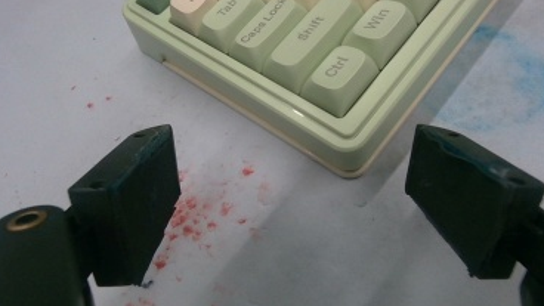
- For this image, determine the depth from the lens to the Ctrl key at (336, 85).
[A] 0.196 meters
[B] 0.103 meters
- [B]
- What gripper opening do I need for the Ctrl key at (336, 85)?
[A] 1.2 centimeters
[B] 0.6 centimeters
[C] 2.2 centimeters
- [C]
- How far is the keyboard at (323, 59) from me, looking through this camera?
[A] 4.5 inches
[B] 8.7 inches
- [A]
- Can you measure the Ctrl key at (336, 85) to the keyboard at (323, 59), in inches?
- 0.6 inches
